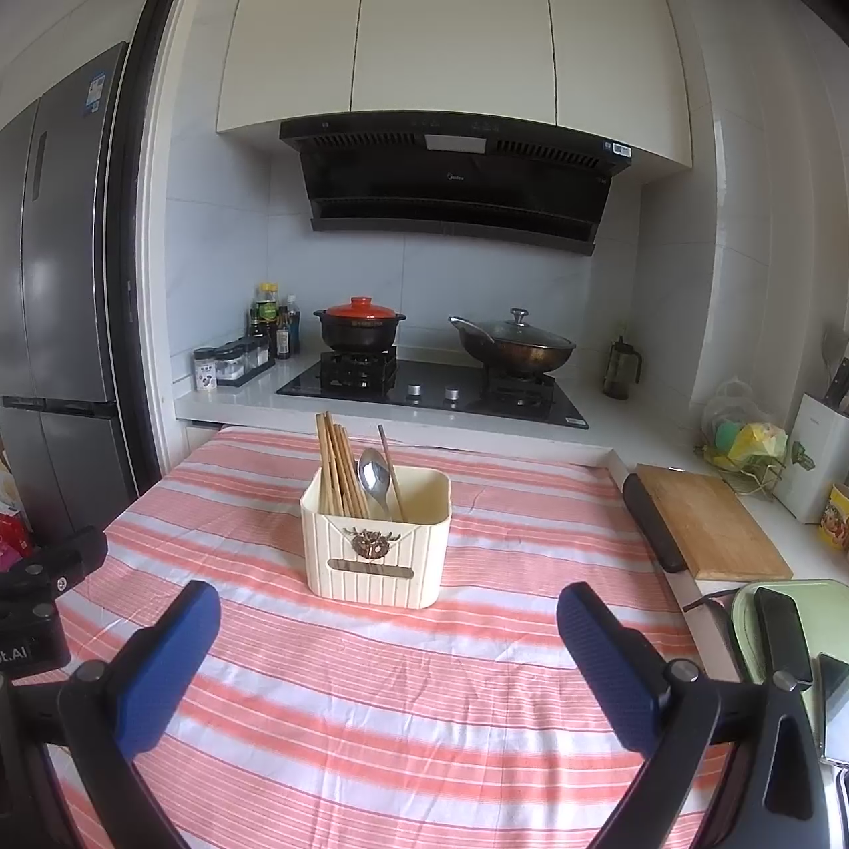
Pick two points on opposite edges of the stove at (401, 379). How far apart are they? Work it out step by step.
Real size ≈ 74.4 cm
Endpoints: (308, 369), (568, 398)
Apparent size = √((568 - 308)² + (398 - 369)²) = 262 px
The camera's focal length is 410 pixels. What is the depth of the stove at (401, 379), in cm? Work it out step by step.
Distance = focal length × real size / apparent size = 410 × 74.4 / 262 = 116.4 cm
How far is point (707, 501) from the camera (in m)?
0.559
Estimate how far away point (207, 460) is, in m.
0.763
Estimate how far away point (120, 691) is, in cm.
6.3
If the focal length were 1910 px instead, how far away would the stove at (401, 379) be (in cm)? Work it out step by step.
Distance = focal length × real size / apparent size = 1910 × 74.4 / 262 = 542.4 cm
